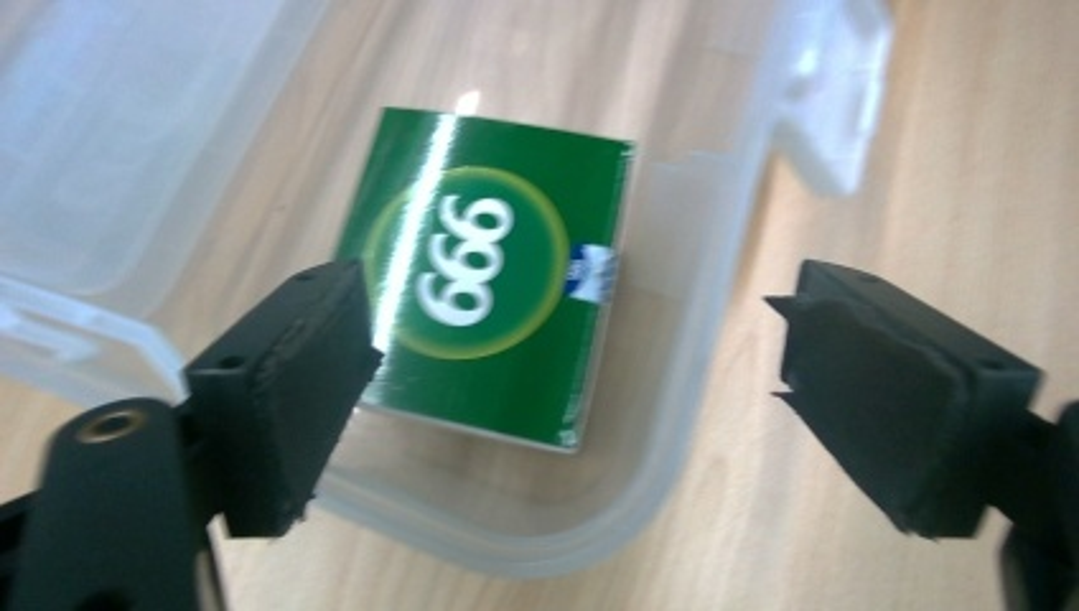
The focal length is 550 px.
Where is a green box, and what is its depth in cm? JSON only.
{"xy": [482, 227], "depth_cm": 14.8}
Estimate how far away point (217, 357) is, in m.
0.071
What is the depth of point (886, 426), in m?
0.078
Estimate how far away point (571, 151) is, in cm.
15.3
